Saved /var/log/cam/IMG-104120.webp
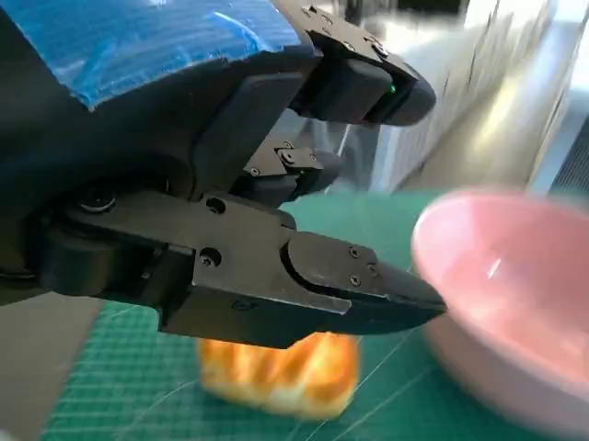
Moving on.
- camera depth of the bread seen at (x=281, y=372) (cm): 22.2
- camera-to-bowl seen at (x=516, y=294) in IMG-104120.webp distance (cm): 31.3
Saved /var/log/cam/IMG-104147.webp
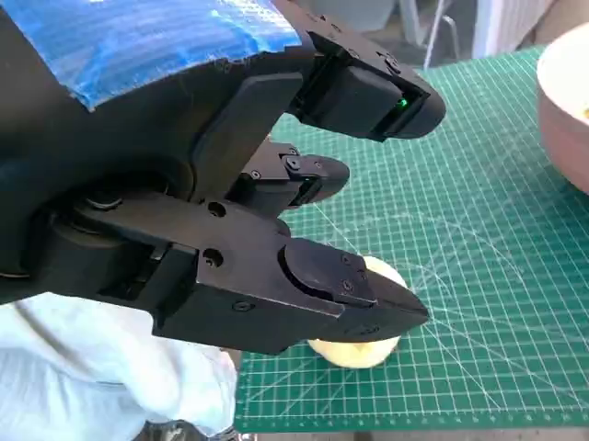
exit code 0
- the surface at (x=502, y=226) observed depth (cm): 28.5
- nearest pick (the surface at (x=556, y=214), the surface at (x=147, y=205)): surface at (x=147, y=205)
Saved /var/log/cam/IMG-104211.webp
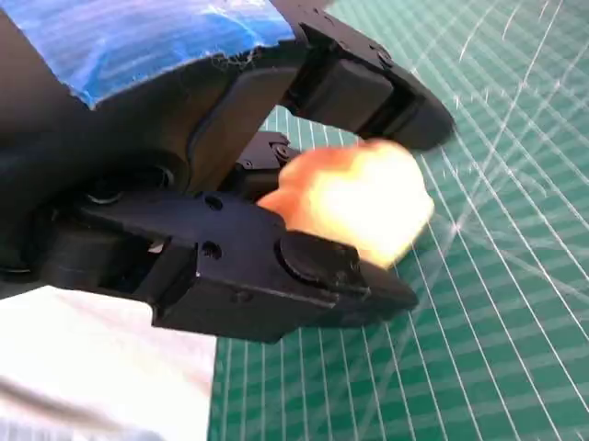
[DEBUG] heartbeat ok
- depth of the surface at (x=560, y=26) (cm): 18.0
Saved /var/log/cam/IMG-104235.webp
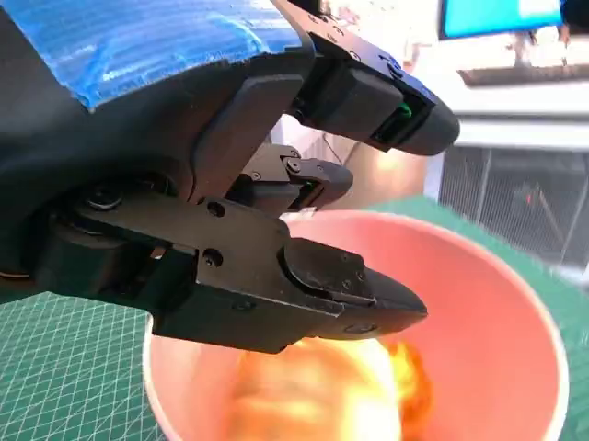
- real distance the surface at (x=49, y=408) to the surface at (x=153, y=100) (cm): 28.6
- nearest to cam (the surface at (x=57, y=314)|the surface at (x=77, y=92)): surface at (x=77, y=92)
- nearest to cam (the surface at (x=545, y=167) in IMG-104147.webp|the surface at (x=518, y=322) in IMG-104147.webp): surface at (x=518, y=322) in IMG-104147.webp
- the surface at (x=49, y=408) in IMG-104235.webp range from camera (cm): 24.8
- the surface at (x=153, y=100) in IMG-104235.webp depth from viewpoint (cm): 5.4
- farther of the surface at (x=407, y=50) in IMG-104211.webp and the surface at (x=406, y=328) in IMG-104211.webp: surface at (x=407, y=50) in IMG-104211.webp
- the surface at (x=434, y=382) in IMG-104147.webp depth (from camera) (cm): 22.6
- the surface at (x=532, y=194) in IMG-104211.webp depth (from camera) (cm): 13.6
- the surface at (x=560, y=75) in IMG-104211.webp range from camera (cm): 16.2
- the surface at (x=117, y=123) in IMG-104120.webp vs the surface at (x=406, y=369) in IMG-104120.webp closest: surface at (x=117, y=123) in IMG-104120.webp
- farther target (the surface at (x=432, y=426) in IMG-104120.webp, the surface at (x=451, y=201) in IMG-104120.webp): surface at (x=451, y=201) in IMG-104120.webp
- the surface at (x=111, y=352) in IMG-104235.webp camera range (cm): 29.0
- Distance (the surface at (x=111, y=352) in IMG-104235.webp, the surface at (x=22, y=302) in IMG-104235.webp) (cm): 14.1
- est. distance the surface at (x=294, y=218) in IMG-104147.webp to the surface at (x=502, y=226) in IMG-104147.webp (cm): 17.5
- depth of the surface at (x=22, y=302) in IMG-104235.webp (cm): 35.6
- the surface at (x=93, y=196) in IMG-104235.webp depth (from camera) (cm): 5.7
